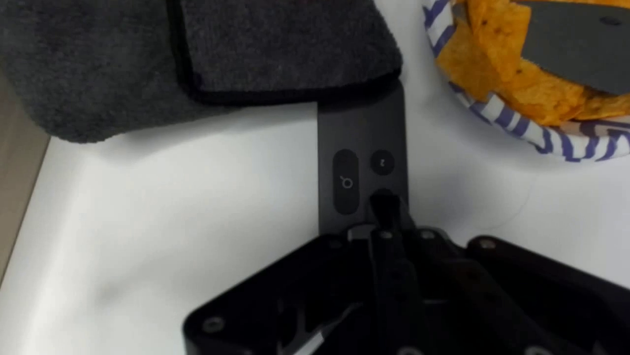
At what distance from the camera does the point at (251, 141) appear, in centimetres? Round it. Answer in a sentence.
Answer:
The camera is separated from the point at (251, 141) by 18 cm.
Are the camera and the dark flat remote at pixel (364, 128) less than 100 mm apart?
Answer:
No
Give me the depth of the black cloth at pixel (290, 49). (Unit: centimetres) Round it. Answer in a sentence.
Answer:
From where the picture was taken, the black cloth at pixel (290, 49) is about 15 cm away.
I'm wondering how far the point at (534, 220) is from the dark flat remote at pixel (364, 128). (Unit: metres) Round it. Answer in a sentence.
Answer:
The point at (534, 220) lies at a distance from the dark flat remote at pixel (364, 128) of about 0.11 m.
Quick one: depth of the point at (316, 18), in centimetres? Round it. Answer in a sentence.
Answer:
In this image, the depth of the point at (316, 18) is roughly 15 cm.
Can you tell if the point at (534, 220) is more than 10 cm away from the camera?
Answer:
Yes
